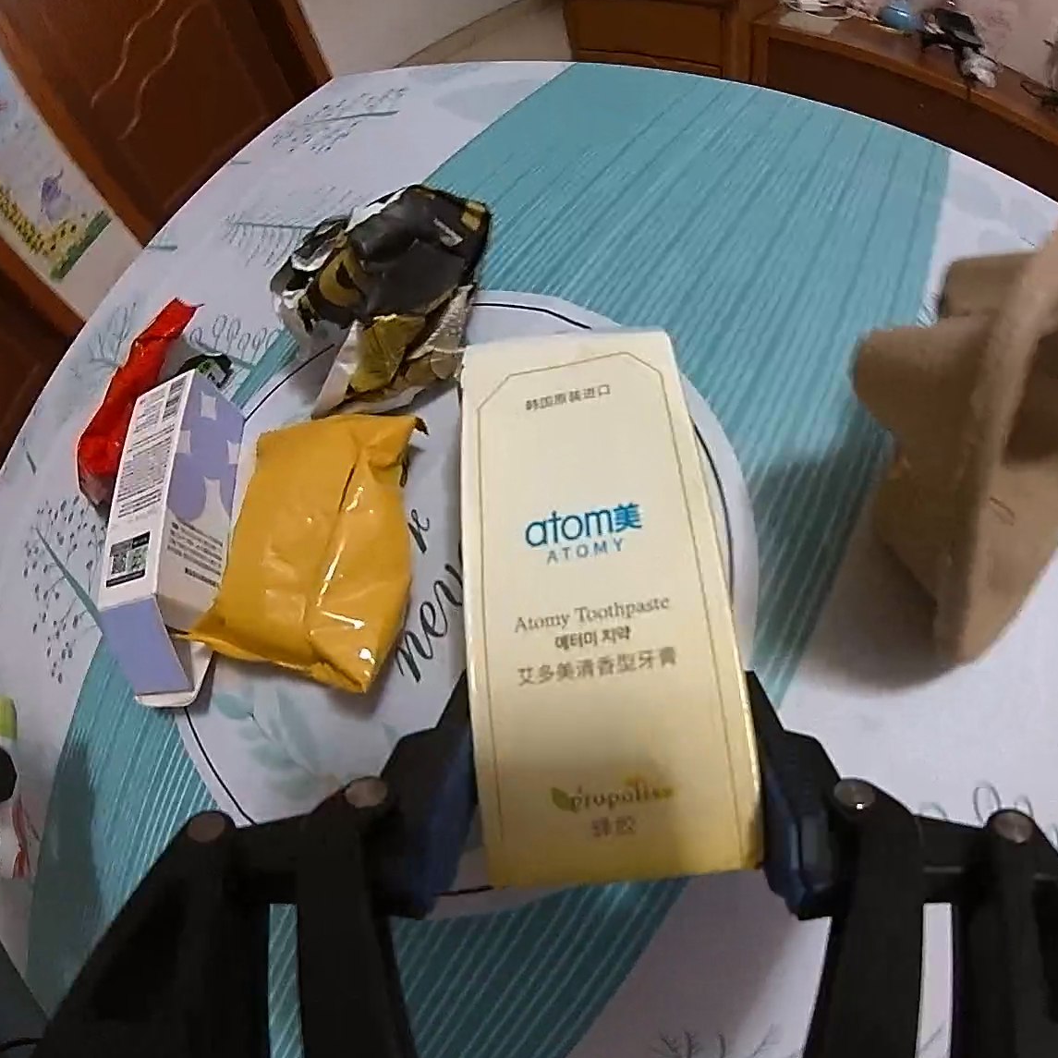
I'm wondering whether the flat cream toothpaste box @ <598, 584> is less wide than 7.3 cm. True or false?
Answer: true
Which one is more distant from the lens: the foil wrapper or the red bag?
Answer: When the foil wrapper and the red bag are compared by camera distance, the farther is the red bag.
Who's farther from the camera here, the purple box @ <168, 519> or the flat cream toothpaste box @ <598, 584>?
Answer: Between the purple box @ <168, 519> and the flat cream toothpaste box @ <598, 584>, the object deeper in the scene is the purple box.
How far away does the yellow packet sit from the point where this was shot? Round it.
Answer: The depth of the yellow packet is 14 cm.
